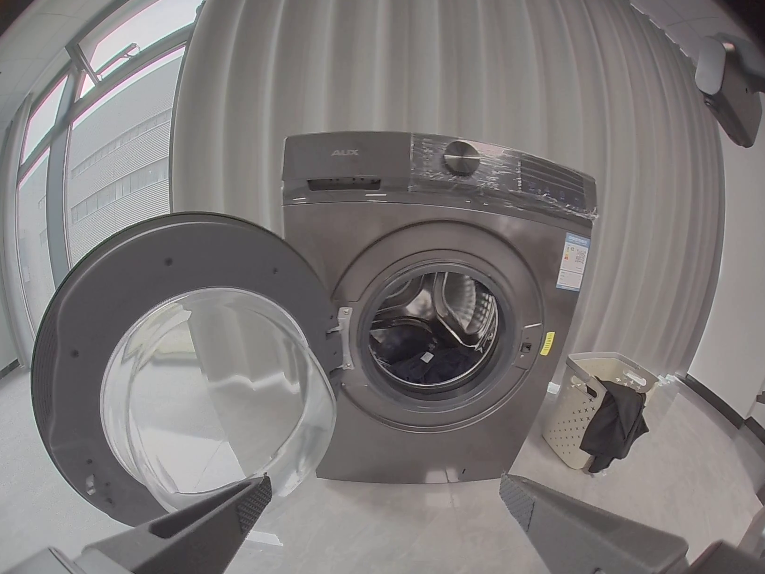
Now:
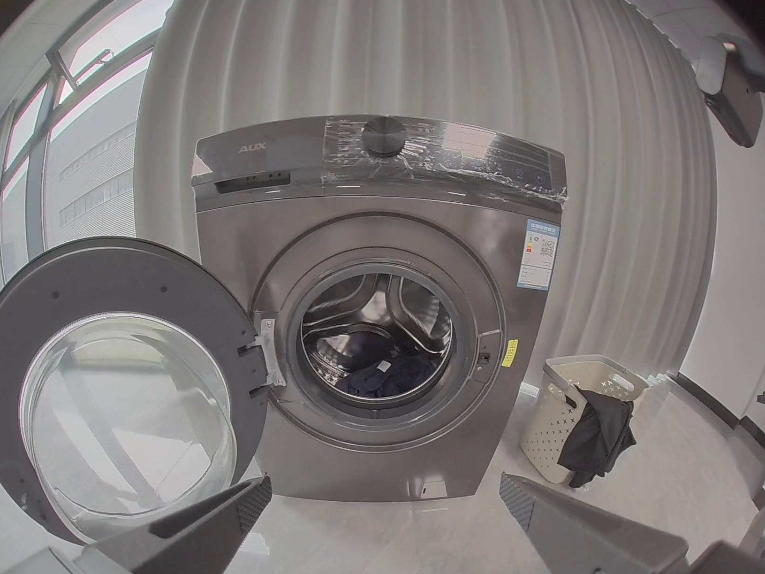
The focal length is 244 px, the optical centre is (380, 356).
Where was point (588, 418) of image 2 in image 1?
[607, 405]
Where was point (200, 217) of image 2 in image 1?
[287, 210]
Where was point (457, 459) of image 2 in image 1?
[495, 441]
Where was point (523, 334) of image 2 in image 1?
[559, 327]
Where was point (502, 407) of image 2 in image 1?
[537, 393]
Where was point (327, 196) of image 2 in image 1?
[410, 204]
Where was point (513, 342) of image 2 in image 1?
[551, 334]
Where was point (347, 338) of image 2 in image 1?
[388, 331]
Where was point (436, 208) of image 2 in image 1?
[498, 221]
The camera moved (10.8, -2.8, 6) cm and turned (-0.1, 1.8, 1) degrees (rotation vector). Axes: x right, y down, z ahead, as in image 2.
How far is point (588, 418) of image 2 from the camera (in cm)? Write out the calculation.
Match in image 1: (607, 405)
Lens distortion: too large to triangulate
Depth ~ 49.1 cm
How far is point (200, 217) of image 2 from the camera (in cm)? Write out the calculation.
Match in image 1: (287, 210)
Lens distortion: too large to triangulate
Depth ~ 29.5 cm
